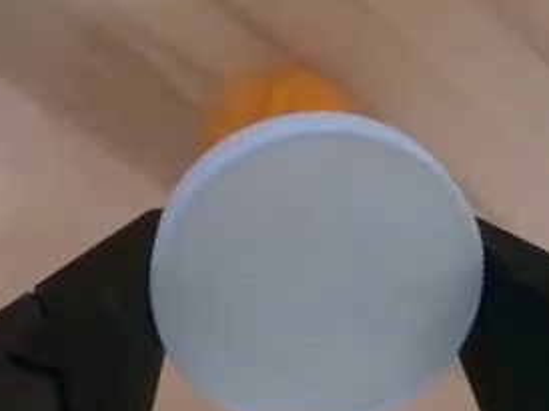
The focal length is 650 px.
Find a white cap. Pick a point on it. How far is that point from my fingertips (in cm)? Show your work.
Where the fingertips would meet: at (315, 233), depth ≈ 10.9 cm
White cap: at (317, 267), depth ≈ 8.4 cm
Forward = object depth − fingertip depth = 8.4 − 10.9 = -2.5 cm
Right of the fingertips ≈ -0.2 cm
Down from the fingertips ≈ 0.0 cm
Distance = √(forward² + right² + down²) = √((-2.5)² + (-0.2)² + 0.0²) = 2.5 cm
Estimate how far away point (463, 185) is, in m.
0.17
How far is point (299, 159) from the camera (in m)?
0.08
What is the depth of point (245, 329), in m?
0.09
